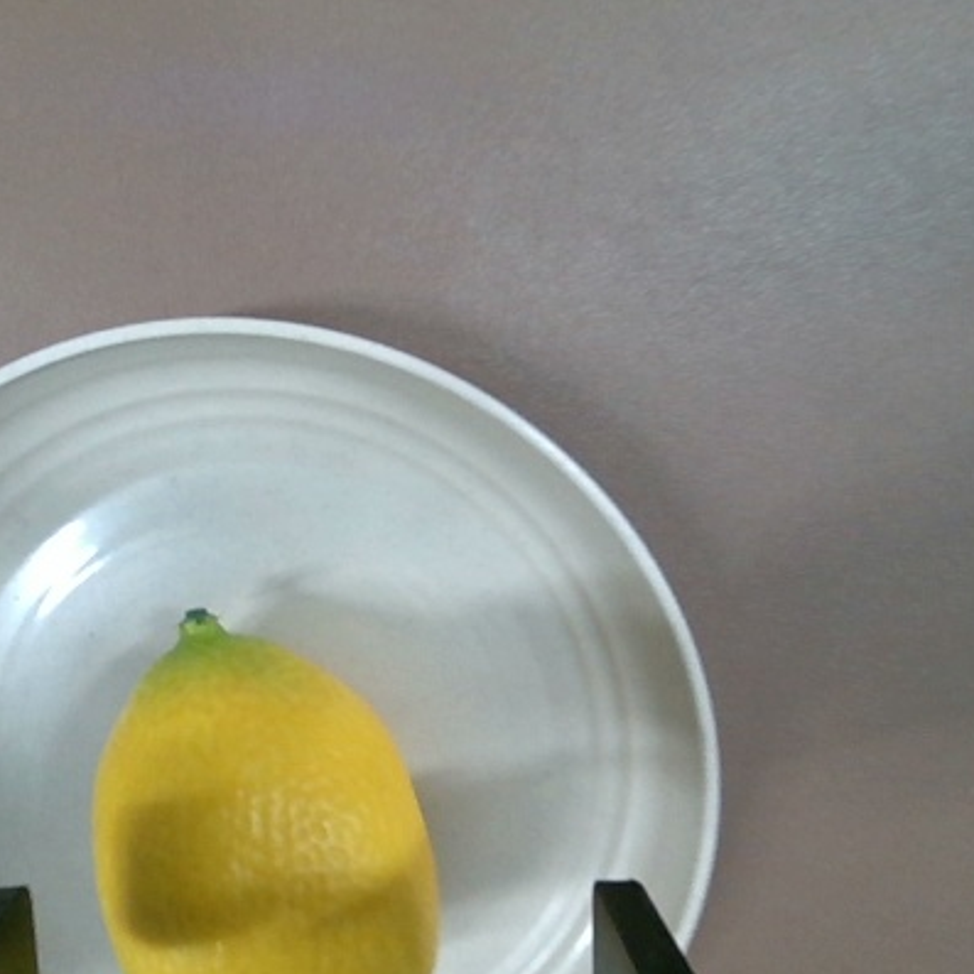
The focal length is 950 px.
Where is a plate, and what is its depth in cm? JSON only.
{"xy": [293, 479], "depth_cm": 20.0}
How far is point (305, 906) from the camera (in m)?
0.16
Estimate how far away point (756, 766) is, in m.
0.22
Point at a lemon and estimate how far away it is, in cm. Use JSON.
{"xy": [266, 877], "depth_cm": 15.8}
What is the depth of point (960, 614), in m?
0.21
